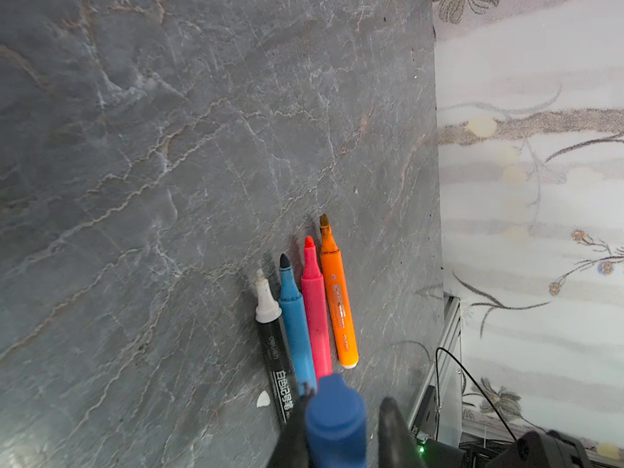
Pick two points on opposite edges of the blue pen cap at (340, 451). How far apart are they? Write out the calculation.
True size ≈ 1.1 cm
Edges: (310, 451), (366, 451)
Size in pixels = 366 − 310 = 56 px
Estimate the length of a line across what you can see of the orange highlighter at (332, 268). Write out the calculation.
True size ≈ 11.9 cm
Edges: (323, 215), (350, 368)
Size in pixels = √((350 − 323)² + (368 − 215)²) = 155 px
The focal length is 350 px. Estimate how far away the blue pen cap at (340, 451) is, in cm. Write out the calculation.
Depth = focal length × true size / size in pixels = 350 × 1.1 / 56 = 6.9 cm
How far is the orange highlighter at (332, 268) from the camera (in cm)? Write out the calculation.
Depth = focal length × true size / size in pixels = 350 × 11.9 / 155 = 26.9 cm
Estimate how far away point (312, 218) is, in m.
0.247
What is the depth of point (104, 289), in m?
0.129
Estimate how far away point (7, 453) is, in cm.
10.7
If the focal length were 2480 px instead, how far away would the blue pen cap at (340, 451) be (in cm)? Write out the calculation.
Depth = focal length × true size / size in pixels = 2480 × 1.1 / 56 = 48.7 cm
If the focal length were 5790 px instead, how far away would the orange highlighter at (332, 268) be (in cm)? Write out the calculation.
Depth = focal length × true size / size in pixels = 5790 × 11.9 / 155 = 444.5 cm
